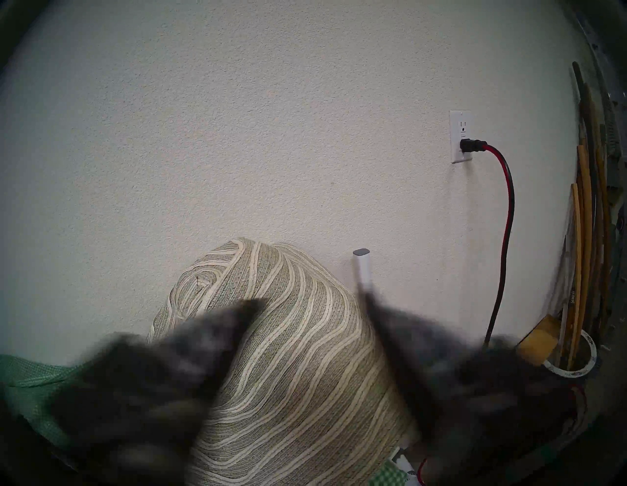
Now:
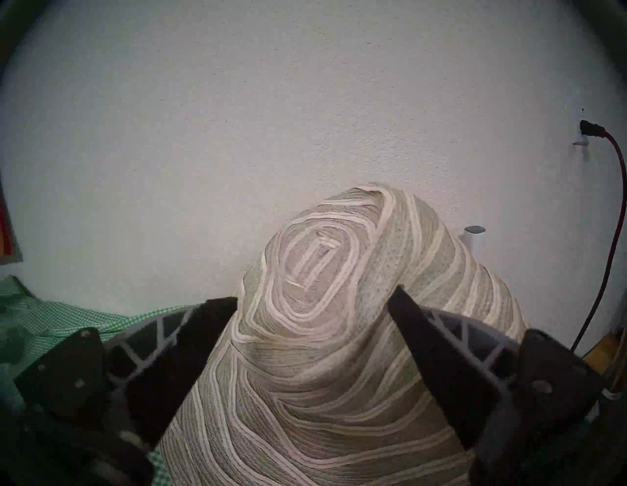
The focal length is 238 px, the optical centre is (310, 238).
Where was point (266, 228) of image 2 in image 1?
[179, 273]
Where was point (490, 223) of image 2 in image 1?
[378, 243]
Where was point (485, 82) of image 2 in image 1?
[357, 129]
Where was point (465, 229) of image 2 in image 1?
[353, 253]
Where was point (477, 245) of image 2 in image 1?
[365, 265]
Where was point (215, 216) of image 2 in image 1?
[131, 268]
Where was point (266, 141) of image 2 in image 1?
[169, 199]
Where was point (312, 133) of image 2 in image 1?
[209, 189]
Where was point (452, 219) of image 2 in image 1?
[342, 245]
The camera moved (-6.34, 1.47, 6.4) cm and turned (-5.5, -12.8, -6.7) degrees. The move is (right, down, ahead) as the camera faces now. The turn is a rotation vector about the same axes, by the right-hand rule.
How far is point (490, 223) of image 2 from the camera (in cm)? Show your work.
Same point in image 1: (378, 243)
Lens distortion: too large to triangulate
Depth by eye ≈ 36.5 cm
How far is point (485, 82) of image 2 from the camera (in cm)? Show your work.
Same point in image 1: (357, 129)
Lens distortion: too large to triangulate
Depth by eye ≈ 28.7 cm
